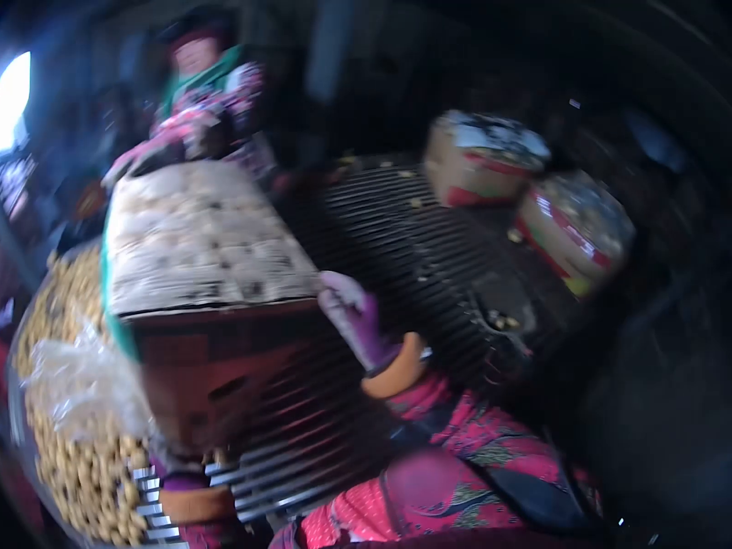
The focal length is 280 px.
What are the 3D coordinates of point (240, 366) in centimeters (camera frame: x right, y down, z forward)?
(-14.9, 10.7, 29.5)

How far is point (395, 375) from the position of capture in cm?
32.1

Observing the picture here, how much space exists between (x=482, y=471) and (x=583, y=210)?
904 millimetres

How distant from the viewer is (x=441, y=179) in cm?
95.5

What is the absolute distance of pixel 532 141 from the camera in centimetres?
86.2

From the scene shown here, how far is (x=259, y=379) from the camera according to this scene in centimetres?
34.8

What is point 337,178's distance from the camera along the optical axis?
1.018m

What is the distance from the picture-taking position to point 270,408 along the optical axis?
51.6cm

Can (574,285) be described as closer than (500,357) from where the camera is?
No

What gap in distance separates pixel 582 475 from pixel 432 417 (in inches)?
8.91

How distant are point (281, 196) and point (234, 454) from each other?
2.642 feet

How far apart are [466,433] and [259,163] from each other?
0.931m

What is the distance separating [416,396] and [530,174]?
870 millimetres

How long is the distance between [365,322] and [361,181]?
80.9 cm

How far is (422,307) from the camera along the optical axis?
0.740 m

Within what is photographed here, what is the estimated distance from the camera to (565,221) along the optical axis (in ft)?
2.485

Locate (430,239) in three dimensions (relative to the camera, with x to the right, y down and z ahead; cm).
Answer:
(21.5, -11.9, 92.5)

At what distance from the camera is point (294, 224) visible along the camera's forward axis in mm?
901

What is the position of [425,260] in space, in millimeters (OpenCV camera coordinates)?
(184, -43, 859)
